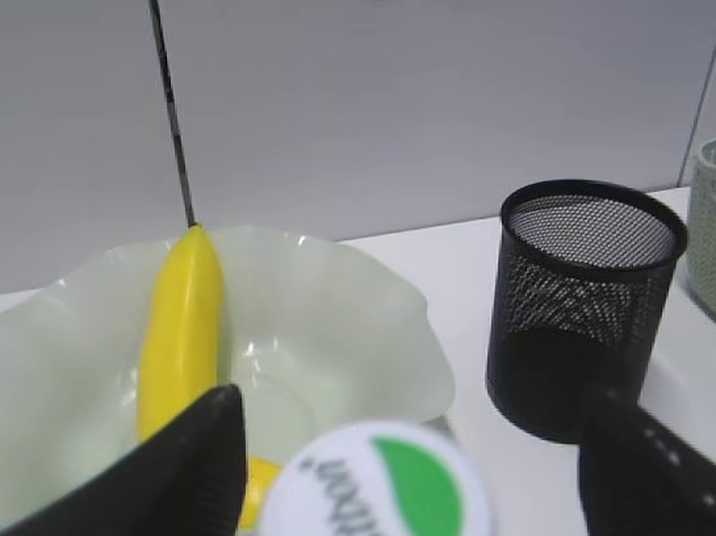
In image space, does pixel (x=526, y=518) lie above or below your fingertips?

Below.

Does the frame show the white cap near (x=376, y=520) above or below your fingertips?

Below.

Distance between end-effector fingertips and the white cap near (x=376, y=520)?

~37mm.

